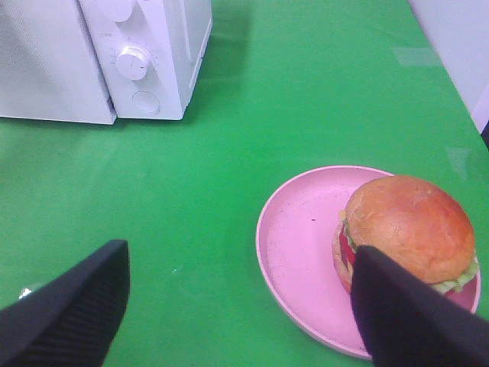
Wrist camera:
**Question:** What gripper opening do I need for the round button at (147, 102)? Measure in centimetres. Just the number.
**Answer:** 3.5

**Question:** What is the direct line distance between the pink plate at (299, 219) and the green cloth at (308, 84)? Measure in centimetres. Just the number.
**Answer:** 26.1

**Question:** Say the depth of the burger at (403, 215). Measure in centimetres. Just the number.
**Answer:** 30.2

